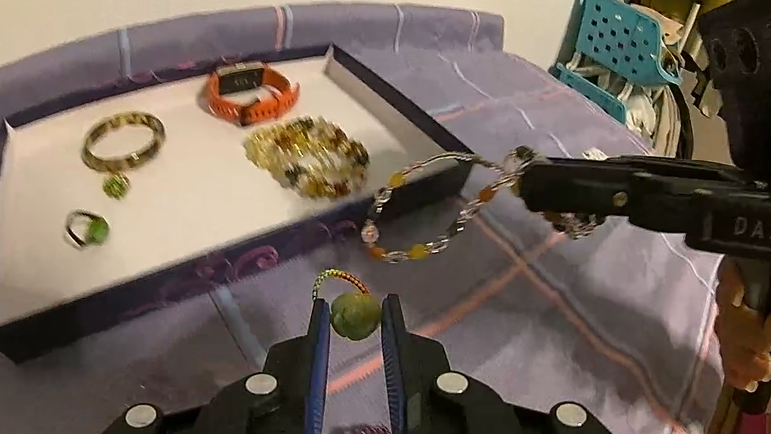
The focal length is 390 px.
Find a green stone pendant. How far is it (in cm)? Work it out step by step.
Position in the image: (356, 314)
Edges: (355, 292), (355, 341)
Size in pixels = 341 - 292 = 49 px
Actual size: about 1.7 cm
Distance from the camera = focal length * actual size / size in pixels = 390 * 1.7 / 49 = 13.5 cm
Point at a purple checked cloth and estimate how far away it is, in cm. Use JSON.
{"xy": [600, 337], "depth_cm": 19.6}
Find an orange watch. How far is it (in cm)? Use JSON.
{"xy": [236, 78], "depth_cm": 29.7}
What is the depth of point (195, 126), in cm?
26.8
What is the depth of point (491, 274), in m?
0.221
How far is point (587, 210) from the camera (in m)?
0.130
